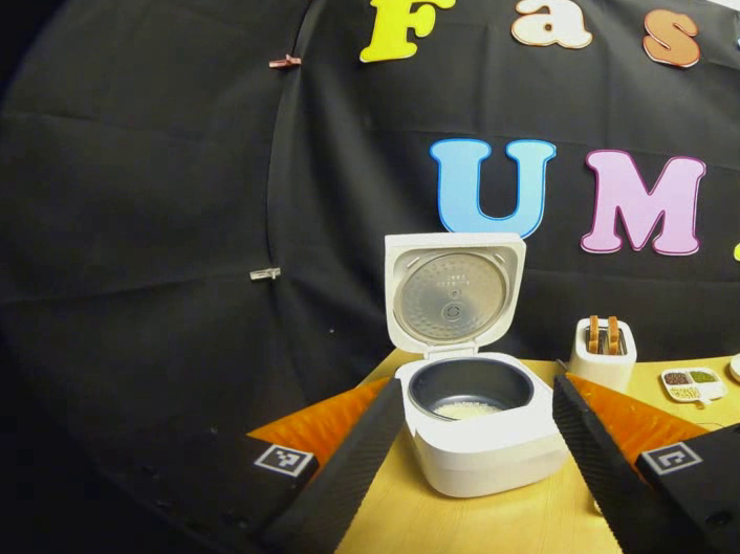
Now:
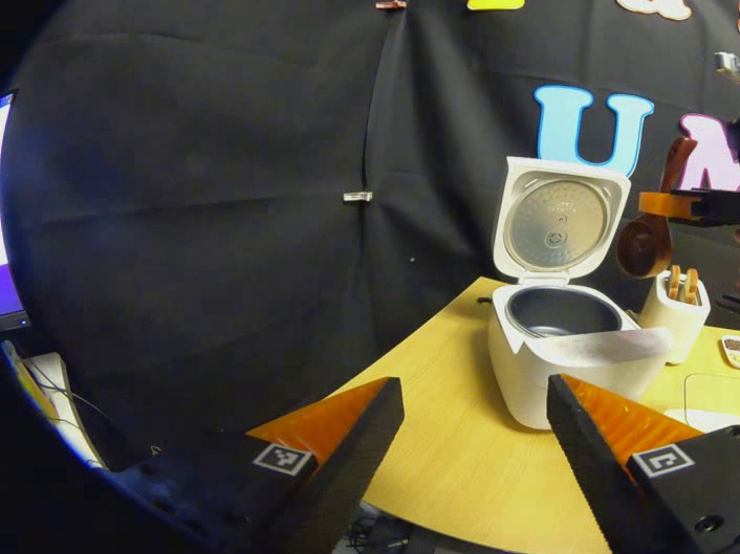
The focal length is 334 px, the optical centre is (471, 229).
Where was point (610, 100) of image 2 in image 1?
[509, 147]
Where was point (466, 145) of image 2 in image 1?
[367, 211]
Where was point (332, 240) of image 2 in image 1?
[245, 321]
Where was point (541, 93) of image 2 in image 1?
[437, 149]
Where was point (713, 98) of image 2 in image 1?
[619, 129]
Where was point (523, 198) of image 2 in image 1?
[408, 277]
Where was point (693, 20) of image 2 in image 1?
[594, 46]
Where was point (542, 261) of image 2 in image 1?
[444, 334]
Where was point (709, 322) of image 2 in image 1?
[640, 363]
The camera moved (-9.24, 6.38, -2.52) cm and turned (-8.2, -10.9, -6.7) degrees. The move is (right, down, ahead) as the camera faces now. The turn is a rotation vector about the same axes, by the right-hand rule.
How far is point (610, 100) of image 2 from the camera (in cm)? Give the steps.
Same point in image 1: (509, 147)
Lens distortion: too large to triangulate
Depth: about 81.0 cm
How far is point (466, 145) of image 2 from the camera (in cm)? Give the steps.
Same point in image 1: (367, 211)
Lens distortion: too large to triangulate
Depth: about 95.7 cm
